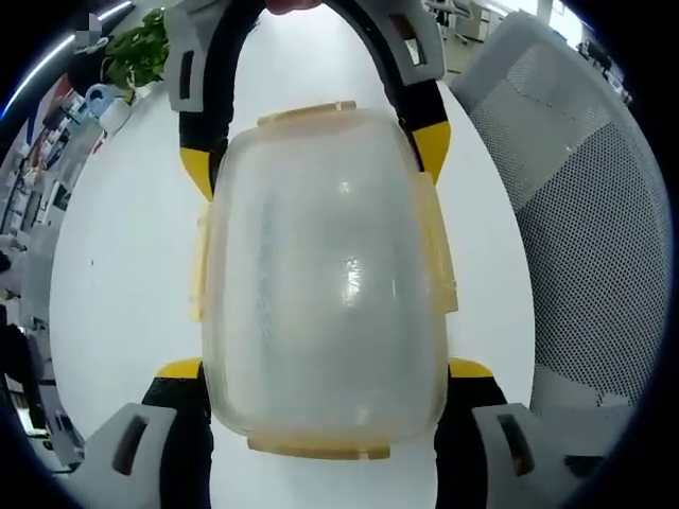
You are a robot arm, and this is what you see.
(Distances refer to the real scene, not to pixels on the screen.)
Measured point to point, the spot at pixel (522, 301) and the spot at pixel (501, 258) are 1.7 inches apart.
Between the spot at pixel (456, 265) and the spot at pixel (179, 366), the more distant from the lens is the spot at pixel (456, 265).
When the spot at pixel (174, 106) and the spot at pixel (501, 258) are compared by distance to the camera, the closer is the spot at pixel (174, 106).
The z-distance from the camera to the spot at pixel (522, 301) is 5.3 inches.
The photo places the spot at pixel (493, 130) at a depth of 7.6 inches.
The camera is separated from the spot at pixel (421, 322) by 3.3 inches.
